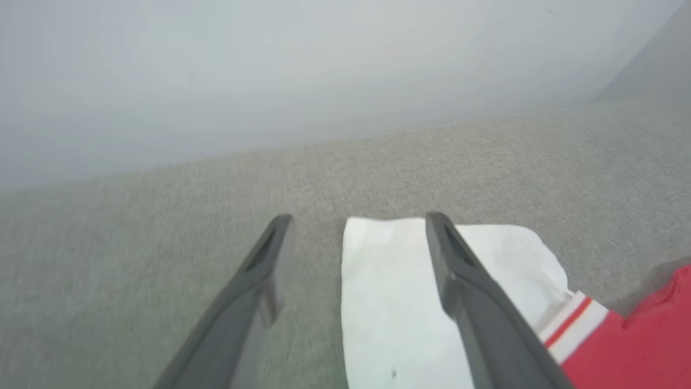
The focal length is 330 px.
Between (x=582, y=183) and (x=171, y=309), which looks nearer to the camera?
(x=171, y=309)

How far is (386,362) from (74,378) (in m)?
0.161

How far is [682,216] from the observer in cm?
28.1

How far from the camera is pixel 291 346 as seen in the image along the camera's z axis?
0.193m

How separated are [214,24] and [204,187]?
0.512 ft

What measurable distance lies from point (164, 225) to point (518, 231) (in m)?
0.258

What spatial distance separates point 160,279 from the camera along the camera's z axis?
21.1 centimetres

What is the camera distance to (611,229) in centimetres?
26.3

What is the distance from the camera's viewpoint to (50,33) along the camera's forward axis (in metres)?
0.278

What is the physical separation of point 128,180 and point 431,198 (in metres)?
0.232

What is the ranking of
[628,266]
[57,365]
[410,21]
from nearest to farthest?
[57,365]
[628,266]
[410,21]

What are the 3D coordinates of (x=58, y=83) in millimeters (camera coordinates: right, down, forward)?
(-278, -108, 319)

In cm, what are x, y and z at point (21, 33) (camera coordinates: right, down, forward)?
(-27.6, -13.7, 27.4)

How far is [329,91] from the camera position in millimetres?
383

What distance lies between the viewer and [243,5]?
0.285 meters

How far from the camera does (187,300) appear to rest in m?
0.204

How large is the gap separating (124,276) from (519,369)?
0.733ft

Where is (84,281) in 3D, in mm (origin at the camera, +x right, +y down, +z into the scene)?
(-156, 52, 207)

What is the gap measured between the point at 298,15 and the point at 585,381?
0.353m

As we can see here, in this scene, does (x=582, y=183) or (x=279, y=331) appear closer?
(x=279, y=331)

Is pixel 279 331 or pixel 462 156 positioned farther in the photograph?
pixel 462 156

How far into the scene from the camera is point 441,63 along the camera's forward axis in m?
0.376

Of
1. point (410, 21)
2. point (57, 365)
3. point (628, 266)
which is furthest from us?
point (410, 21)
